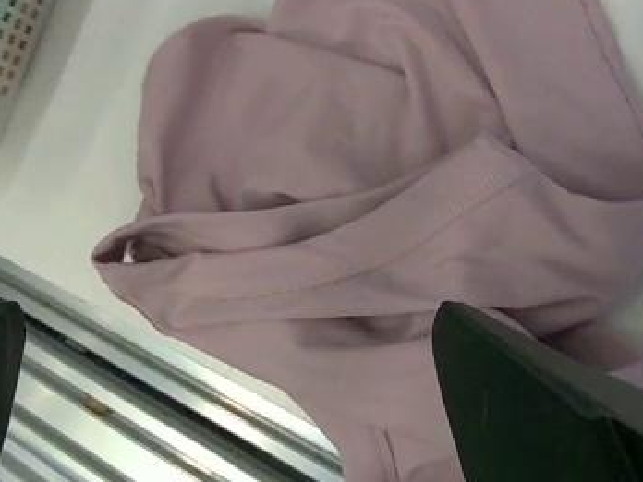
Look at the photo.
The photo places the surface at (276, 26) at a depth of 396 millimetres.
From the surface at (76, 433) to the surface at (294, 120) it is 227 millimetres.
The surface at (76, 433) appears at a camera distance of 423 millimetres.
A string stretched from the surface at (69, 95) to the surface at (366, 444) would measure 281 millimetres.
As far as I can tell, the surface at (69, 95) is 446 millimetres from the camera.
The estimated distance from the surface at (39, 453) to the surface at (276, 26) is 291 millimetres.
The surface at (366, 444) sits 341 millimetres from the camera.
